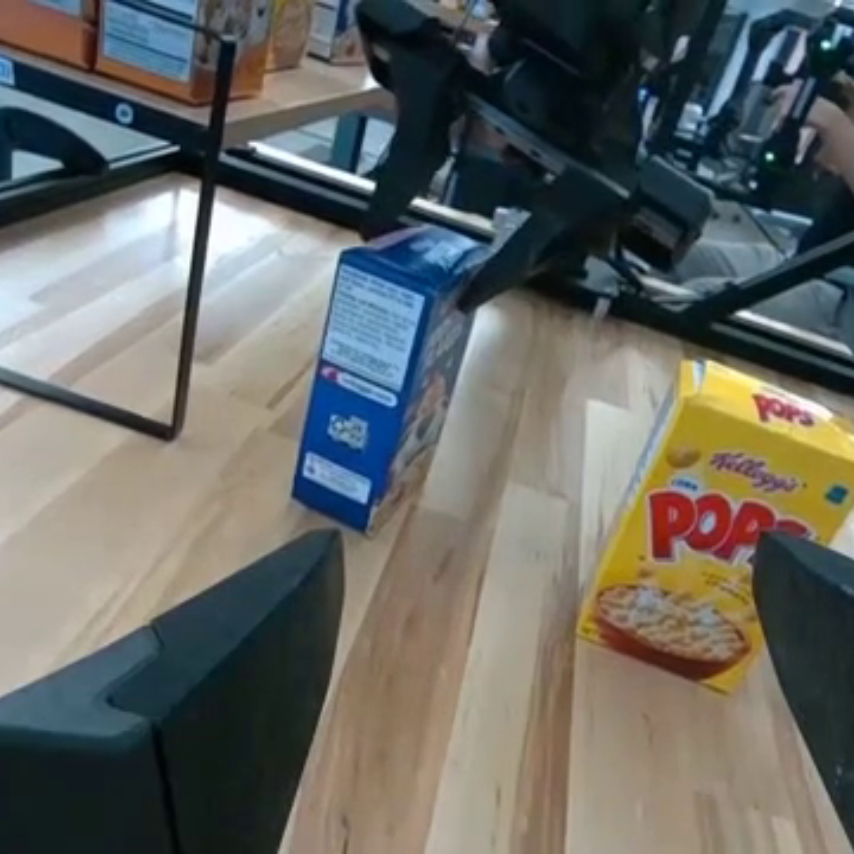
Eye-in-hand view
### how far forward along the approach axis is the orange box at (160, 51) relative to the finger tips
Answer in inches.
9.3 in.

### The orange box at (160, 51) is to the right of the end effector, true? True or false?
False.

